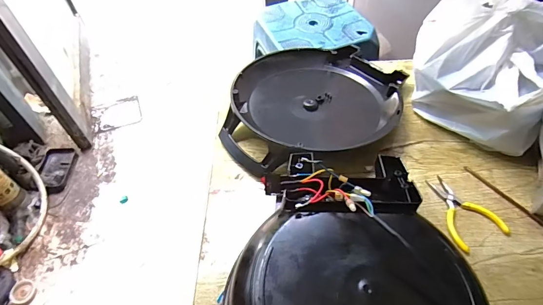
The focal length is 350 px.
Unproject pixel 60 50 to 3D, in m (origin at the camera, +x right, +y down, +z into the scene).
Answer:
(-0.832, -0.403, 1.368)

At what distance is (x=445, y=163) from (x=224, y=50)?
1705 millimetres

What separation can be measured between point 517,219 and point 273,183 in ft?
1.22

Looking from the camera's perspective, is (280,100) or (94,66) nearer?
(280,100)

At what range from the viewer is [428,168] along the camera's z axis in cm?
58.6

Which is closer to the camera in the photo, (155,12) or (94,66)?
(94,66)

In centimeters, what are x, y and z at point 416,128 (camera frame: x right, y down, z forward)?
(27.0, -4.5, 64.6)

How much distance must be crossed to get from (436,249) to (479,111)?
0.843 feet

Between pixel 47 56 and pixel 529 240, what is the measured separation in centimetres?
152.1

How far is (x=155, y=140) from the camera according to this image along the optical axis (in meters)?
1.35

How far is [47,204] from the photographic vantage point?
112.6 centimetres

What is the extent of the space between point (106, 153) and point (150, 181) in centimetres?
22.5

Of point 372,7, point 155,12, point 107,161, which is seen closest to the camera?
point 372,7

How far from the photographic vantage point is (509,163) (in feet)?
1.91

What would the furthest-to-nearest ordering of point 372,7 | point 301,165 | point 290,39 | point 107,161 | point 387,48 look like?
point 107,161, point 372,7, point 387,48, point 290,39, point 301,165

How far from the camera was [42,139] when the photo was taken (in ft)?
4.21

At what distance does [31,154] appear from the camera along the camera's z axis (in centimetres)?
123.7

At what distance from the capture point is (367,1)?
111.4 centimetres

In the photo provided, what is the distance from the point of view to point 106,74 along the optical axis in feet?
5.58

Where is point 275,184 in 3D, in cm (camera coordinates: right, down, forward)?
(0.5, 4.3, 46.8)

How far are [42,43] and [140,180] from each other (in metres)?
0.63

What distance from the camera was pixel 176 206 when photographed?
3.620 feet

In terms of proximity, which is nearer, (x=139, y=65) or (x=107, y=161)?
(x=107, y=161)
